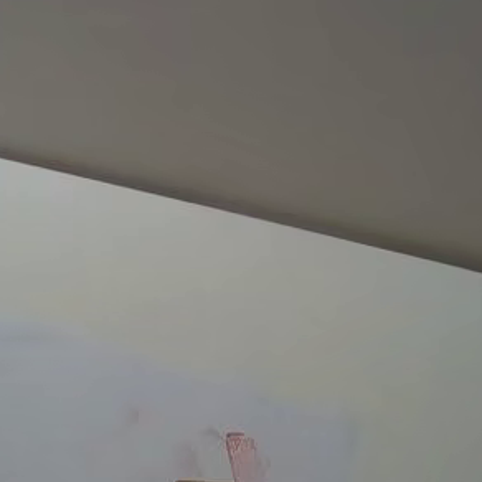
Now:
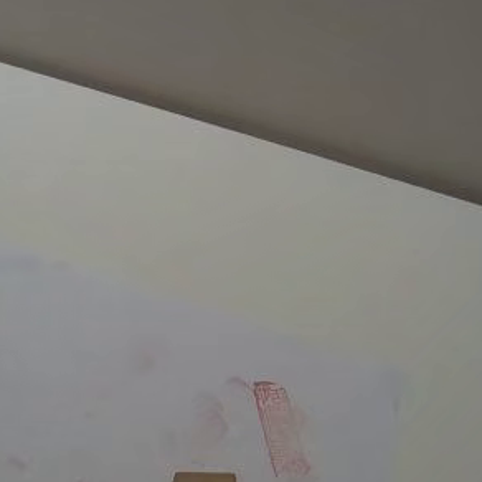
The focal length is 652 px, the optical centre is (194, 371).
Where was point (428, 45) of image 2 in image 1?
[329, 164]
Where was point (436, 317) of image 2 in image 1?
[347, 384]
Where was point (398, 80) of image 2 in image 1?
[310, 191]
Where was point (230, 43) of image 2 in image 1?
[172, 168]
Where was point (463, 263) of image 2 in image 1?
[369, 338]
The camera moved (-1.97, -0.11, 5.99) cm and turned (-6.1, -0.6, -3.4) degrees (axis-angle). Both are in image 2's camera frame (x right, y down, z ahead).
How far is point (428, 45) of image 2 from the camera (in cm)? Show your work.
Match in image 1: (329, 164)
Lens distortion: small
Corrected for the turn = (329, 164) rotated by (6.1, 0.6, 3.4) degrees = (356, 93)
Parallax in x = 356 - 428 = -72 px
Pixels from centre = 356 - 194 = 162 px
Depth = (focal length * move right - pixels from centre * move ahead) / parallax = (652 * (-1.97) - 162 * 5.99) / (-72) = (-1284.44 - 970.38) / (-72) = -2254.82 / (-72) = 31.3 cm
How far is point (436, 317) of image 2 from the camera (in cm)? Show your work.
Match in image 1: (347, 384)
Lens distortion: small
Corrected for the turn = (347, 384) rotated by (6.1, 0.6, 3.4) degrees = (356, 324)
Parallax in x = 356 - 436 = -80 px
Pixels from centre = 356 - 194 = 162 px
Depth = (focal length * move right - pixels from centre * move ahead) / parallax = (652 * (-1.97) - 162 * 5.99) / (-80) = (-1284.44 - 970.38) / (-80) = -2254.82 / (-80) = 28.2 cm
